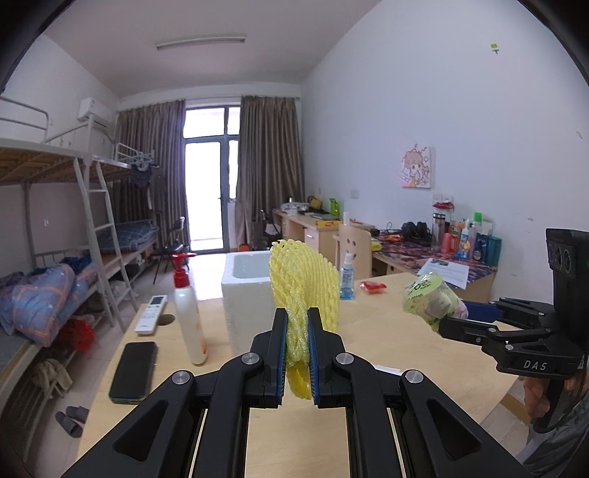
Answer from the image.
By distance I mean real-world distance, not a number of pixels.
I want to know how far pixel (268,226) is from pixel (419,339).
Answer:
9.7 feet
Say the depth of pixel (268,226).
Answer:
10.6 feet
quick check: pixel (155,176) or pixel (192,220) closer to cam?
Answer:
pixel (155,176)
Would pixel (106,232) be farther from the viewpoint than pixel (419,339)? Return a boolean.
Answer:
true
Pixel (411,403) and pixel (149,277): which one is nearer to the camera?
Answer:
pixel (411,403)
